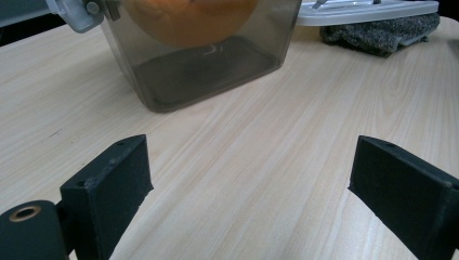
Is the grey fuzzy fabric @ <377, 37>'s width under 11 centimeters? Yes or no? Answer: Yes
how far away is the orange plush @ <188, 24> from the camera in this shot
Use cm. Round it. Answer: 20 centimeters
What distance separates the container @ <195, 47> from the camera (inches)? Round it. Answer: 9 inches
